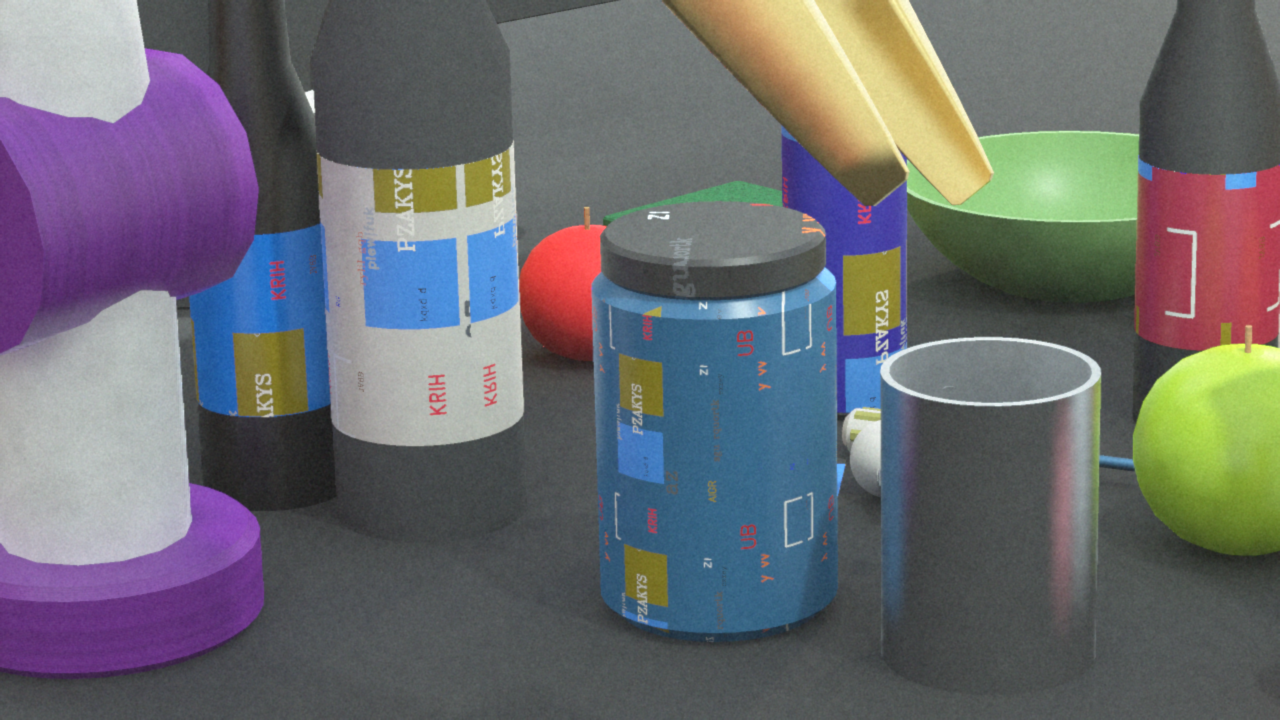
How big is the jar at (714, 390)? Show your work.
Physical span ≈ 16.0 cm
Endpoints: (712, 201), (717, 641)
Span in pixels = sqrt((717 - 712)^2 + (641 - 201)^2) = 440 px
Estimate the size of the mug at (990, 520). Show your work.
Physical span ≈ 12.8 cm
Endpoints: (990, 337), (990, 694)
Span in pixels = 694 - 337 = 357 px
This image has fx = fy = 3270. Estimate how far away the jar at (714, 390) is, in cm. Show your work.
Distance = focal length * physical span / span in pixels = 3270 * 16.0 / 440 = 118.9 cm
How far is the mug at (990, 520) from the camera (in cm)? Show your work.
Distance = focal length * physical span / span in pixels = 3270 * 12.8 / 357 = 117.2 cm
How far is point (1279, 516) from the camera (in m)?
1.207
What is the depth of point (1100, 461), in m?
1.313
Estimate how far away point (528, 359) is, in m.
1.494
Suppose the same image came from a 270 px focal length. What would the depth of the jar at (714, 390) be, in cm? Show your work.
Distance = focal length * physical span / span in pixels = 270 * 16.0 / 440 = 9.8 cm
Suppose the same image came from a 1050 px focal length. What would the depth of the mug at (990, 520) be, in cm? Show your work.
Distance = focal length * physical span / span in pixels = 1050 * 12.8 / 357 = 37.6 cm
